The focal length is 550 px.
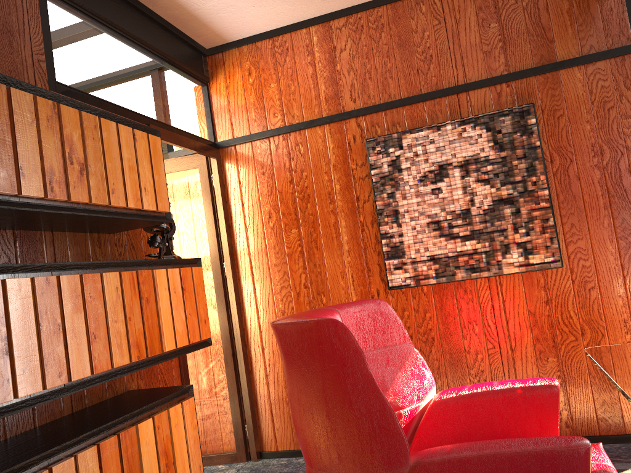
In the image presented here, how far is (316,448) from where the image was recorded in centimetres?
132

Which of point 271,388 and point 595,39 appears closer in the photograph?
point 595,39

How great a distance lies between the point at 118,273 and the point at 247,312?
5.19 ft

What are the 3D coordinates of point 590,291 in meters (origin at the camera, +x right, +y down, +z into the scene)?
(1.41, 0.28, 2.80)

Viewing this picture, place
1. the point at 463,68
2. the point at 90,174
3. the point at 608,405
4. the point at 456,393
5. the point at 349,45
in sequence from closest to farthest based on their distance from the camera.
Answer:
the point at 456,393 → the point at 90,174 → the point at 608,405 → the point at 463,68 → the point at 349,45

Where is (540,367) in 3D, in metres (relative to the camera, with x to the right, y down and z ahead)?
(1.18, 0.69, 2.87)

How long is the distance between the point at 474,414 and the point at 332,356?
23.8 inches

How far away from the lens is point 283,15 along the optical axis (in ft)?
10.5

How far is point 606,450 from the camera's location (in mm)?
2672

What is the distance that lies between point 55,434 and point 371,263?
1.91 m

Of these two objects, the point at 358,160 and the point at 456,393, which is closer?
the point at 456,393

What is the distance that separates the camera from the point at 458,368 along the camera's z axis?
2.99m

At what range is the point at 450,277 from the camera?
2.95 meters

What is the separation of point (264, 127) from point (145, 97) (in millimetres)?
792

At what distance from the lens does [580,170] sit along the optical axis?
2828 mm

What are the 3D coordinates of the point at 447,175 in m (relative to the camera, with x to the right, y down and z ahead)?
(0.72, -0.33, 2.98)

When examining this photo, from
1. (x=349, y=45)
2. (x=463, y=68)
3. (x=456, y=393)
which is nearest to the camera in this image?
(x=456, y=393)

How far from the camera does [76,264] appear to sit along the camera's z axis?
1702mm

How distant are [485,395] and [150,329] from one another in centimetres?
116

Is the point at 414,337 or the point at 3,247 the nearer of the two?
the point at 3,247

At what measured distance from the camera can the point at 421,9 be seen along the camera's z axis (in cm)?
309

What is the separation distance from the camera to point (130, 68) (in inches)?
107

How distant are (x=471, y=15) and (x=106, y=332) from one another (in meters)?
2.50
